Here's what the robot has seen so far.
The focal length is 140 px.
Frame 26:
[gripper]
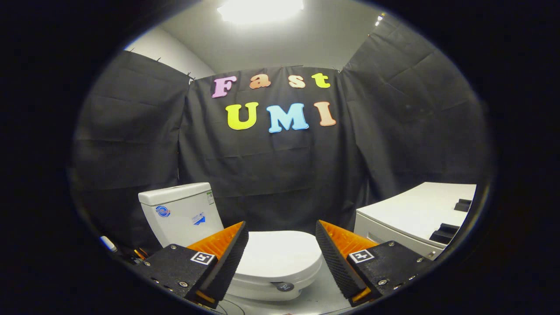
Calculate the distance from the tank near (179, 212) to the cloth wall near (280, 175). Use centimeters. 86.2 cm
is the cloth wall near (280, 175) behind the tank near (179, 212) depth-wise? yep
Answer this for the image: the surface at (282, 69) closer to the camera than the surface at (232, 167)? nope
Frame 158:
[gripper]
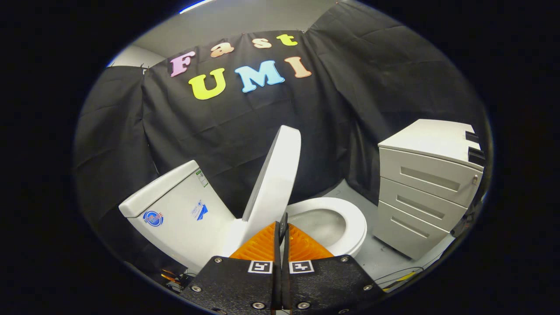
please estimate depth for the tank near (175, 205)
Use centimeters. 25.6 cm
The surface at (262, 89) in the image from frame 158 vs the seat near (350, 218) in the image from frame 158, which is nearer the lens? the seat near (350, 218) in the image from frame 158
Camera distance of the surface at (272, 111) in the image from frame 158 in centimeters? 102.5 cm
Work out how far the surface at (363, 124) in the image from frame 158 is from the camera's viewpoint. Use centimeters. 93.3 cm
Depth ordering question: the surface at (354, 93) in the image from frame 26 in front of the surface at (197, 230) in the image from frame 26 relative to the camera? nope
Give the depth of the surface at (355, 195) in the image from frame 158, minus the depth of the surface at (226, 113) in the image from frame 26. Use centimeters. -18.3 cm
